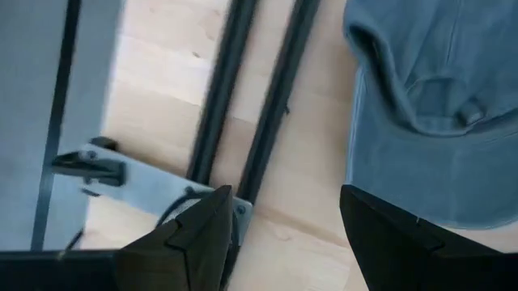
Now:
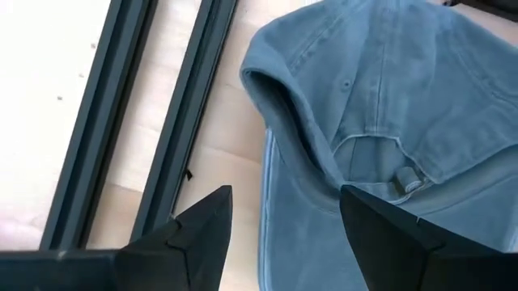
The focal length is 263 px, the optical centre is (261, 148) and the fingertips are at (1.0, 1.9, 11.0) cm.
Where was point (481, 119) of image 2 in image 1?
out of view
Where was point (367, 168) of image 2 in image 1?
[435, 105]
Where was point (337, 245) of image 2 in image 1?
[405, 164]
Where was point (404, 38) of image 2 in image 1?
out of view
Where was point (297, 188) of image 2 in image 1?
[377, 117]
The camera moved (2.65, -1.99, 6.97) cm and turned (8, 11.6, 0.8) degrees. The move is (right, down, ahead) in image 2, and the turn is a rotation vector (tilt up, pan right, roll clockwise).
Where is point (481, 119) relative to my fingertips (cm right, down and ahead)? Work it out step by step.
In image 1: out of view, so can't triangulate
Depth ≈ 16.3 cm
Right of the camera ≈ 13.8 cm
Down from the camera ≈ -1.8 cm
Offset = (right, down, depth) − fingertips = (13.8, -1.8, 16.3) − (1.0, 1.9, 11.0) = (12.8, -3.7, 5.3) cm
If I closed now, would that point be between the fingertips? no
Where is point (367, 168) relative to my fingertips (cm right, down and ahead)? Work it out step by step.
In image 1: (435, 105)
Lens distortion: small
Without the rotation = (435, 105) rotated by (-8, -11.6, -0.8) degrees = (365, 143)
Disparity in y = 143 − 168 = -25 px
Pixels from centre = 143 − 148 = -5 px
Depth = (focal length × move down − pixels from centre × move ahead) / disparity = (263 × (-1.99) − (-5) × 6.97) / (-25) = (-523.37 − (-34.85)) / (-25) = -488.52 / (-25) = 19.5 cm
Right of the camera = (x − centre x) × depth / focal length = (367 − 261) × 19.5 / 263 = 7.9 cm
Down from the camera = (y − centre y) × depth / focal length = (168 − 148) × 19.5 / 263 = 1.5 cm
Offset = (right, down, depth) − fingertips = (7.9, 1.5, 19.5) − (1.0, 1.9, 11.0) = (6.9, -0.4, 8.5) cm
If I closed now, would that point be between the fingertips? no
